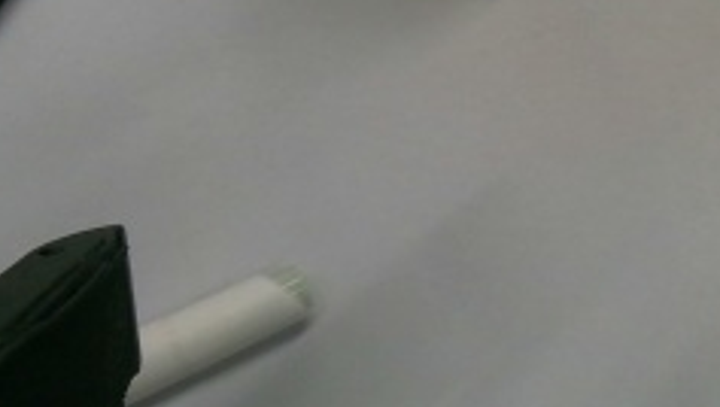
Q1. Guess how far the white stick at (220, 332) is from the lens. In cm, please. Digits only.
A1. 13.3

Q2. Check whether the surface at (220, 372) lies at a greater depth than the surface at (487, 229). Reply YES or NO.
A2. NO

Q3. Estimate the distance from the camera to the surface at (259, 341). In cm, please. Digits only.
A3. 13.9

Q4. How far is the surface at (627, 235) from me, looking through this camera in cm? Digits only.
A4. 16.5

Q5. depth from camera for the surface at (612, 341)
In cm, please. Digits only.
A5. 15.1

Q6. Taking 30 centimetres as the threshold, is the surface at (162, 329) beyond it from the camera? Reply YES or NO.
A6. NO

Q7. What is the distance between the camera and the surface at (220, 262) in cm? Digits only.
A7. 15.1

